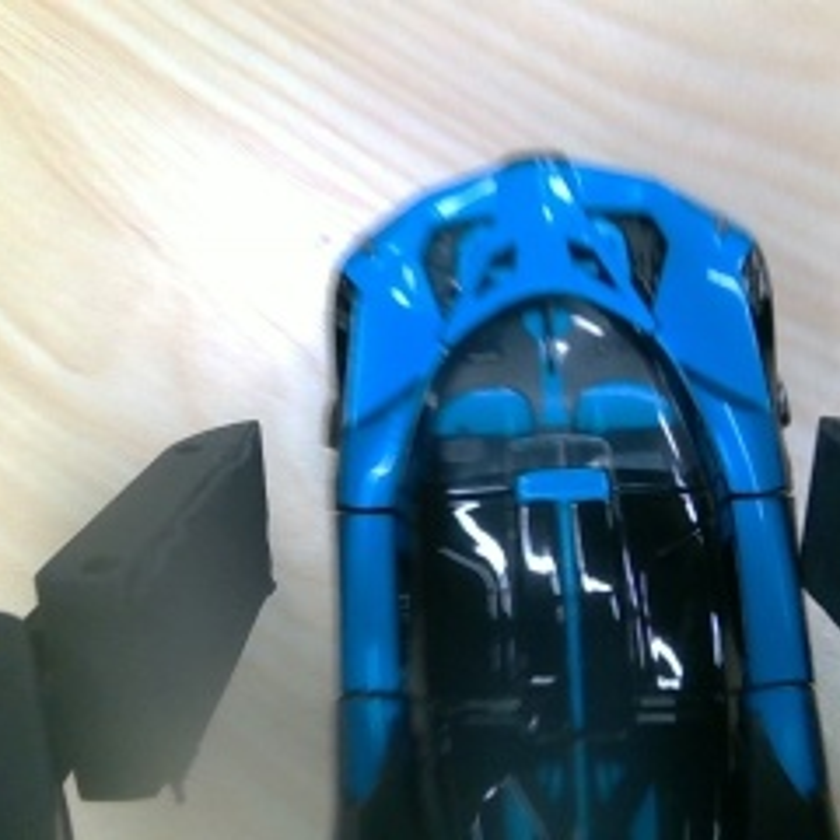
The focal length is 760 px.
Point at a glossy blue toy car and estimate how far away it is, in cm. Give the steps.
Location: (579, 698)
Edges: (338, 500), (789, 496)
Span in pixels = √((789 - 338)² + (500 - 496)²) = 451 px
Actual span ≈ 4.4 cm
Distance = focal length · actual span / span in pixels = 760 · 4.4 / 451 = 7.4 cm
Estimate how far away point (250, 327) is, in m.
0.146
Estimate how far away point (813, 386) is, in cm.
13.3
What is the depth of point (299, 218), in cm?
15.2
